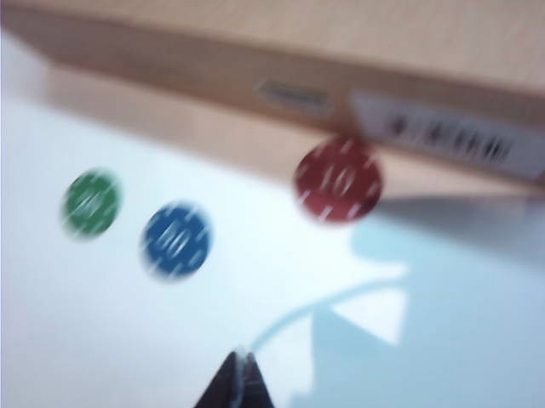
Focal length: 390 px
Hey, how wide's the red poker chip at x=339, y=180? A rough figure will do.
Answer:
4 cm
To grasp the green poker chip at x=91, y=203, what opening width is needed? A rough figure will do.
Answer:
4 cm
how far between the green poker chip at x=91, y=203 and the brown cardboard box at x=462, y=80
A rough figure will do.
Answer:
19 cm
